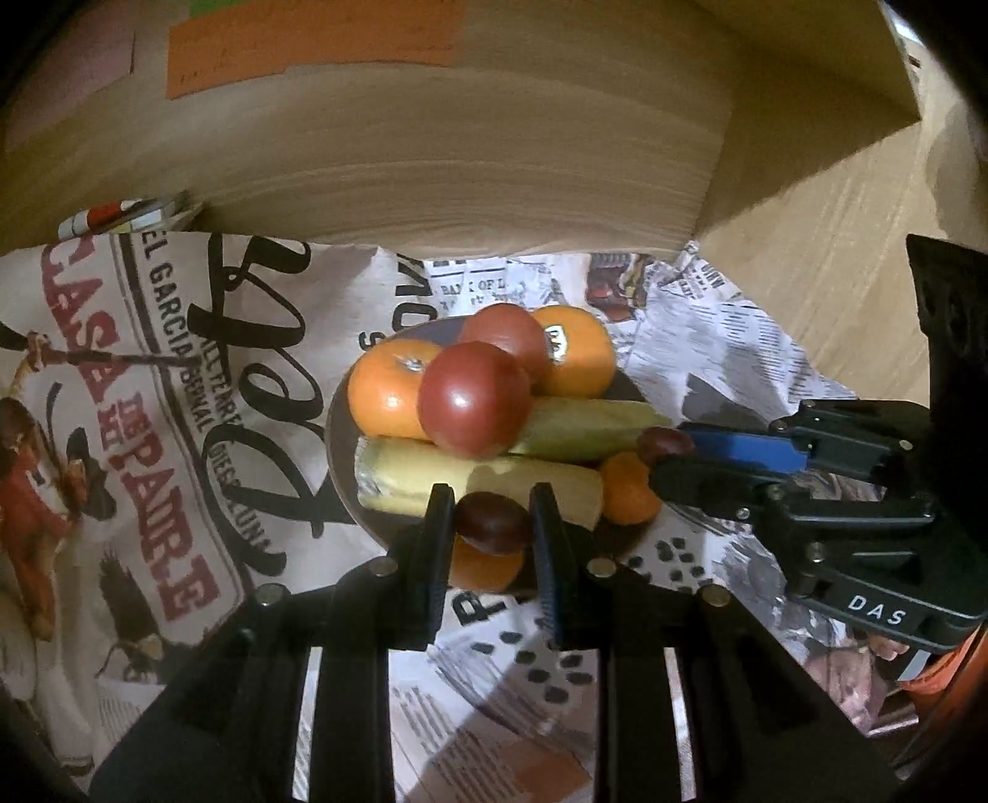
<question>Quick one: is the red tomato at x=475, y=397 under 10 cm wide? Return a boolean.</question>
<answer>True</answer>
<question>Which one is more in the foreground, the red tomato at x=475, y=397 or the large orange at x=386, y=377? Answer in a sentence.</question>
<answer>Checking the red tomato at x=475, y=397 against the large orange at x=386, y=377, the one with less depth is the red tomato.</answer>
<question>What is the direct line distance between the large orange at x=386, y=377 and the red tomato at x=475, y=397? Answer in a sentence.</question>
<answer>The real-world distance between the large orange at x=386, y=377 and the red tomato at x=475, y=397 is approximately 6.0 cm.</answer>
